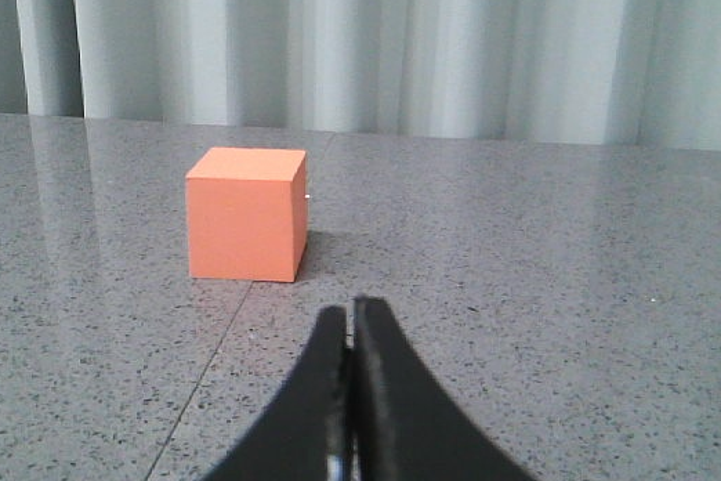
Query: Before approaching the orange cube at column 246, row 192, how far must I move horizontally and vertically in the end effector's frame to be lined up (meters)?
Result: Go 0.058 m left and 0.075 m down.
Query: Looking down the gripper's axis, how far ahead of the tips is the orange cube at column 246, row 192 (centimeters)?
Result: Estimated 25.0 cm.
